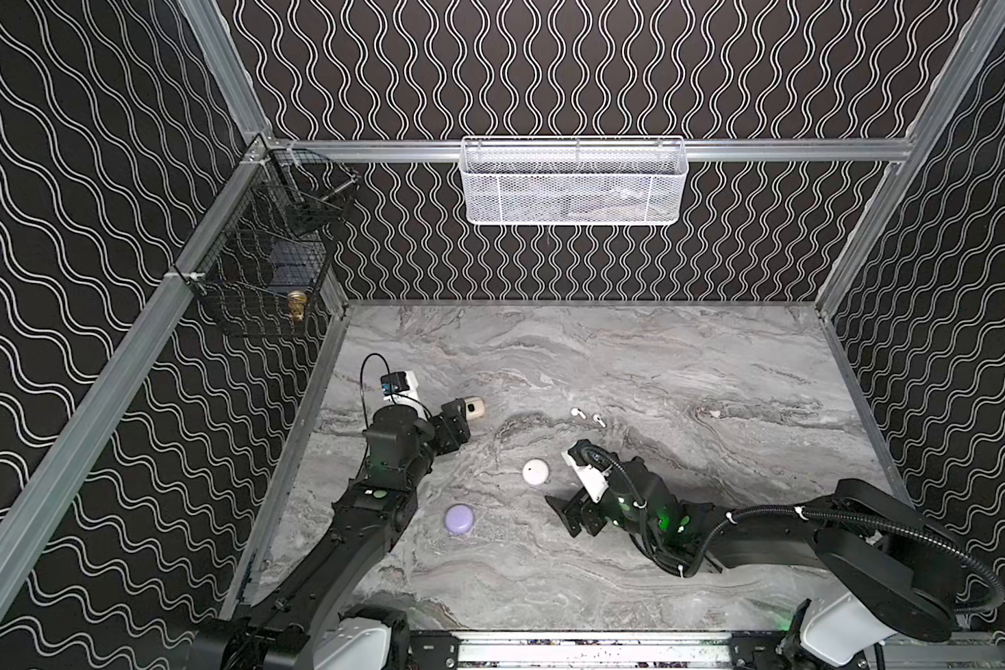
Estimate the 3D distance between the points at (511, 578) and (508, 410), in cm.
32.7
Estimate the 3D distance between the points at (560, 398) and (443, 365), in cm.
26.9
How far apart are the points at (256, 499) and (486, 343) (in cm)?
53.7
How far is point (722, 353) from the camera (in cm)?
114.0
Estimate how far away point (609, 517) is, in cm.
75.6
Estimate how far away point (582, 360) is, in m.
1.125
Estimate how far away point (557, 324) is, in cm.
119.5
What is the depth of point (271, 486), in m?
0.992
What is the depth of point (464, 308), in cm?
122.0
